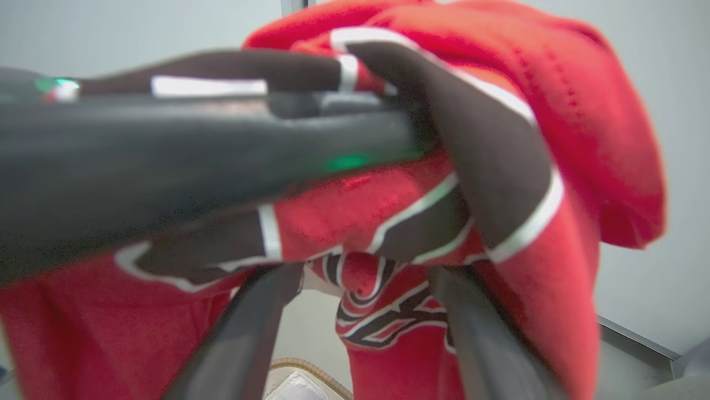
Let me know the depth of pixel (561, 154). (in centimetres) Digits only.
6.2
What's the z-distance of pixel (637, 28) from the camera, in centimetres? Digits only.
33.6
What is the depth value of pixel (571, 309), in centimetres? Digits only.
5.3
